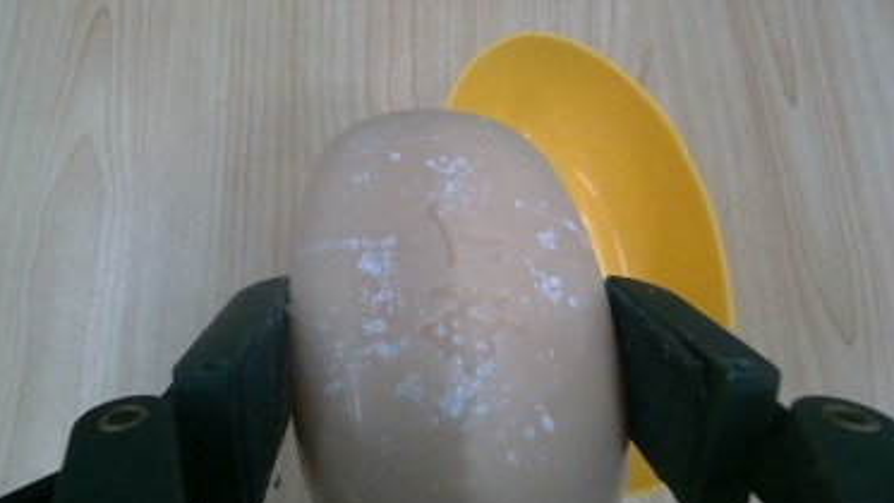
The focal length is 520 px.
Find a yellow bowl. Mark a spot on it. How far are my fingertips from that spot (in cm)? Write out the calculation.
Where the fingertips would meet: at (450, 317), depth ≈ 11.2 cm
Yellow bowl: at (542, 85), depth ≈ 15.6 cm
Ahead = object depth - fingertip depth = 15.6 - 11.2 = 4.4 cm
Right of the fingertips ≈ 3.1 cm
Down from the fingertips ≈ -6.7 cm
Straight-line distance = √(ahead² + right² + down²) = √(4.4² + 3.1² + (-6.7)²) = 8.6 cm
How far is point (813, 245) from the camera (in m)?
0.20
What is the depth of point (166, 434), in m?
0.06
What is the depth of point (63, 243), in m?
0.19
